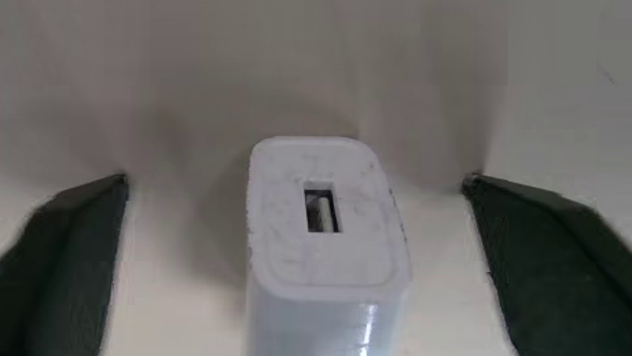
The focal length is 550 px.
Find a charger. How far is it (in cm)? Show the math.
Location: (326, 296)
Opposite edges: (247, 302), (402, 305)
Span in pixels = sqrt((402 - 247)^2 + (305 - 302)^2) = 155 px
Real span: about 2.2 cm
Depth = focal length * real span / span in pixels = 550 * 2.2 / 155 = 7.8 cm
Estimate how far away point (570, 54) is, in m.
0.09
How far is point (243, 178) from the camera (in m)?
0.10
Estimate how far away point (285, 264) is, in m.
0.08
